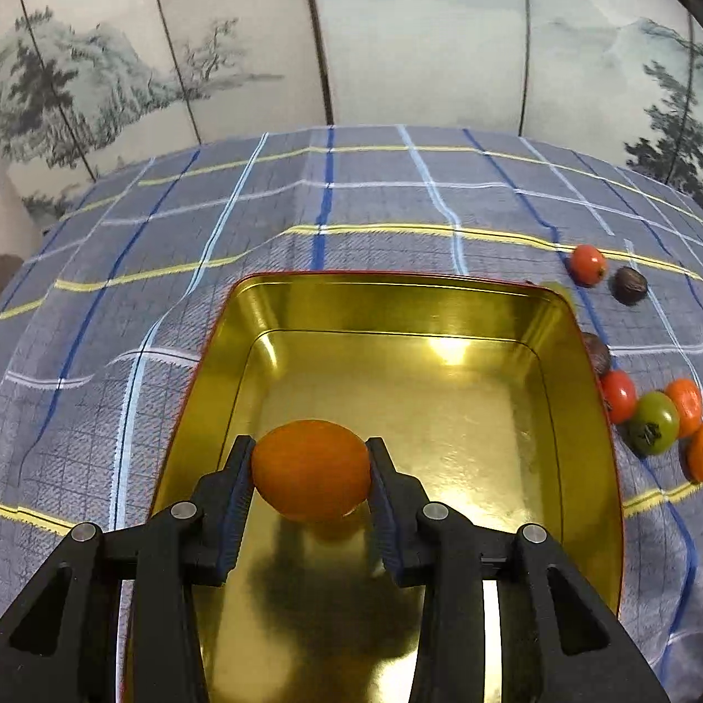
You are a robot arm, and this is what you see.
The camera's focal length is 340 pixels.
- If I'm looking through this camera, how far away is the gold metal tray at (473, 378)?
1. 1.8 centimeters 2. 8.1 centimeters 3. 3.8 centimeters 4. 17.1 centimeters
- 4. 17.1 centimeters
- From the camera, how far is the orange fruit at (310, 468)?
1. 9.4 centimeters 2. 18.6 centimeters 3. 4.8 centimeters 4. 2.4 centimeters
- 1. 9.4 centimeters
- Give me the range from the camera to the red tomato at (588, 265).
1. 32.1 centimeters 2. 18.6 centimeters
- 2. 18.6 centimeters
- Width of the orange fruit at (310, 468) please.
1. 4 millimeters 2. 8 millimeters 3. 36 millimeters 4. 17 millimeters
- 3. 36 millimeters
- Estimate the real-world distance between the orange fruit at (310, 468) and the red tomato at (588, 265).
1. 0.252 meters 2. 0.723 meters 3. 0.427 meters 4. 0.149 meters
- 1. 0.252 meters
